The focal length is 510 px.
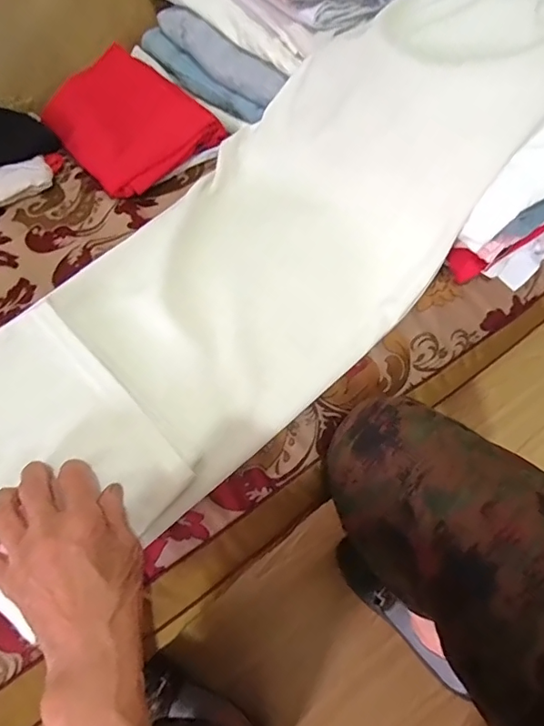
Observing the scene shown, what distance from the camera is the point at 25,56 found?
0.639 m

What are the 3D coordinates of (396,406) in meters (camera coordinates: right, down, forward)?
(0.098, 0.034, 0.399)

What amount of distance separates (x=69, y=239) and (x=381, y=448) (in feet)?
1.286

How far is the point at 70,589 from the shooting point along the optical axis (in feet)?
0.991

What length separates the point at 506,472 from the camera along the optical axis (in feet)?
1.230

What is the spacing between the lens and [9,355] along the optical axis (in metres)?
0.420

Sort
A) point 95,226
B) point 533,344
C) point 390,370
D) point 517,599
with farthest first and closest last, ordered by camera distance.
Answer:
1. point 533,344
2. point 95,226
3. point 390,370
4. point 517,599

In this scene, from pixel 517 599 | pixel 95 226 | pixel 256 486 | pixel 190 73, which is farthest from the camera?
pixel 190 73

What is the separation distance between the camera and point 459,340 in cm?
49.4

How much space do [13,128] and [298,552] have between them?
745 mm

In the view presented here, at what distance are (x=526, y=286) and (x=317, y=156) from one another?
0.249 m

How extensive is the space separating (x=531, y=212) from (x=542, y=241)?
0.319ft

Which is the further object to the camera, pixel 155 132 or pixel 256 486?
pixel 155 132

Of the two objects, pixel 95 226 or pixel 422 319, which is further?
pixel 95 226

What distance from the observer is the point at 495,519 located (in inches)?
14.21

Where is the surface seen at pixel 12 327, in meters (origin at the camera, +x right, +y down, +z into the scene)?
(-0.221, -0.031, 0.432)

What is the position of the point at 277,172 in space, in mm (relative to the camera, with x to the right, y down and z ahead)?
(5, -196, 520)

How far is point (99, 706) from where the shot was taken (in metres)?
0.266

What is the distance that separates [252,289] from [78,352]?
0.525ft

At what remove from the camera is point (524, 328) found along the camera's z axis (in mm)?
523

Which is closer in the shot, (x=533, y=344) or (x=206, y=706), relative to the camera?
(x=206, y=706)

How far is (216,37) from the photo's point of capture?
61.5 centimetres

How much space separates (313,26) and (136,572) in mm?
578
